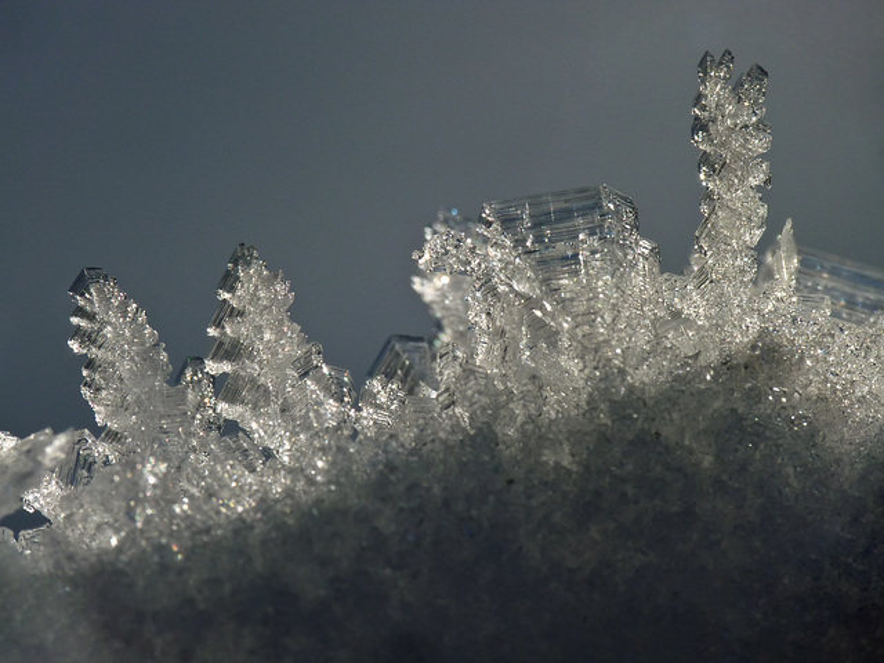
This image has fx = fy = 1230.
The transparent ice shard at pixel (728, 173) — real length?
12 mm
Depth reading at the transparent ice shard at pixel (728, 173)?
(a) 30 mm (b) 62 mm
b
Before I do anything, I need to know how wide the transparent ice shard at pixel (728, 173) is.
3 mm
